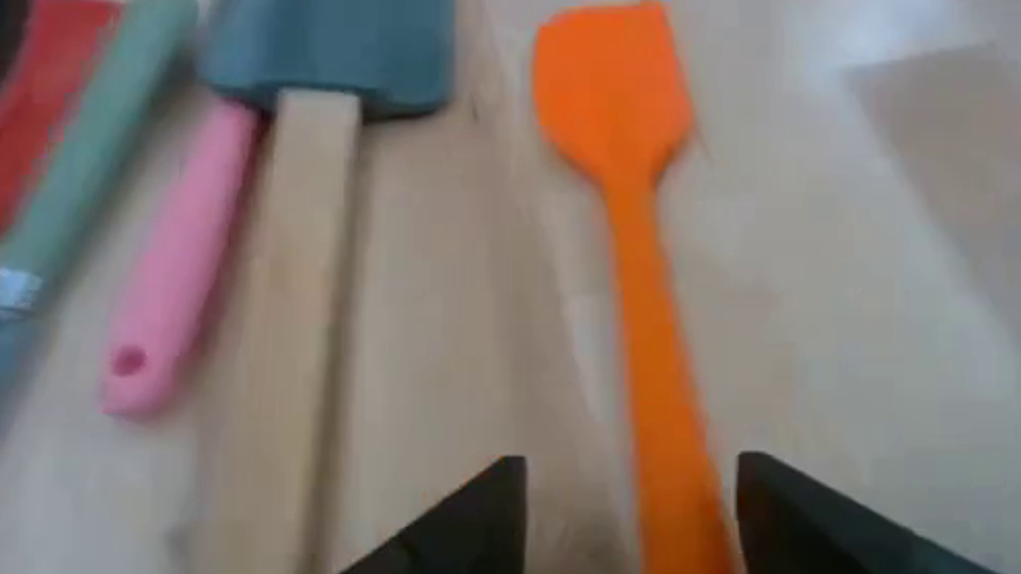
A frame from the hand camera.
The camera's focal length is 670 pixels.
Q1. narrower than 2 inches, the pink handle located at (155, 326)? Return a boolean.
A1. true

